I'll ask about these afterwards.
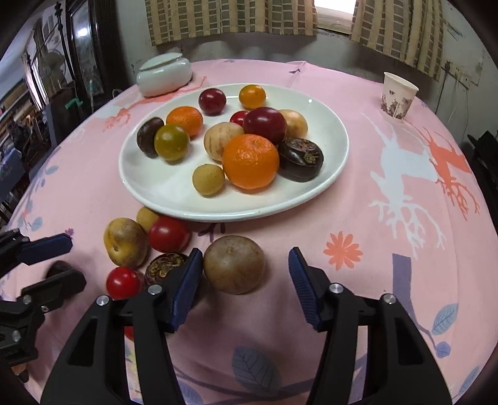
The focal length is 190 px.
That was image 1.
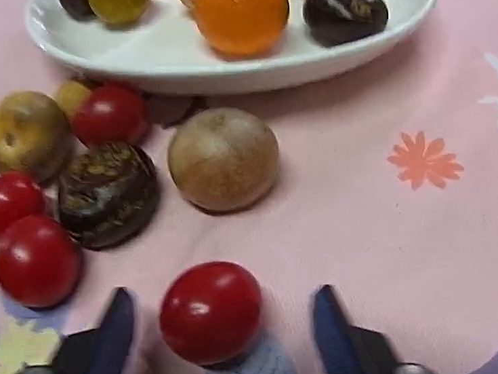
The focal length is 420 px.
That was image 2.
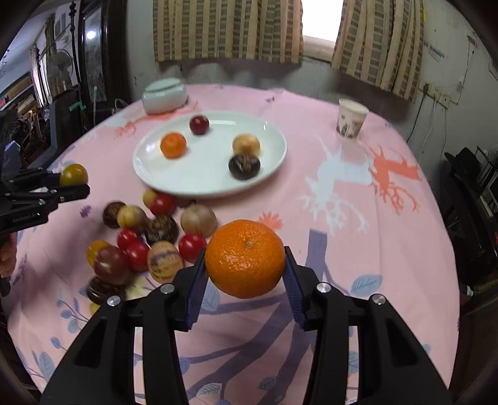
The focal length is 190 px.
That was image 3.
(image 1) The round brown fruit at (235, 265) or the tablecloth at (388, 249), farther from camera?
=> the tablecloth
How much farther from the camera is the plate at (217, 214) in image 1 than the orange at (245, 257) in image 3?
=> 2.3 centimeters
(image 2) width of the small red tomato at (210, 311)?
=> roughly 3.0 centimeters
